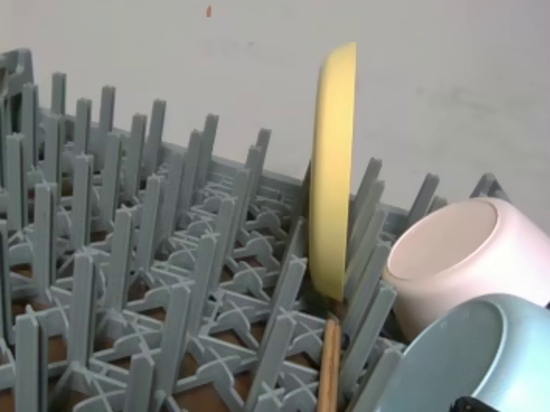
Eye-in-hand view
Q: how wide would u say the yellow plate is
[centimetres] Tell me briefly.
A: It measures about 2.2 centimetres.
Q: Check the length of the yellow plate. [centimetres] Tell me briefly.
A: Maybe 15.1 centimetres.
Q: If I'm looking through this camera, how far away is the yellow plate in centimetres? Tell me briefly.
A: It's roughly 28.9 centimetres from the lens.
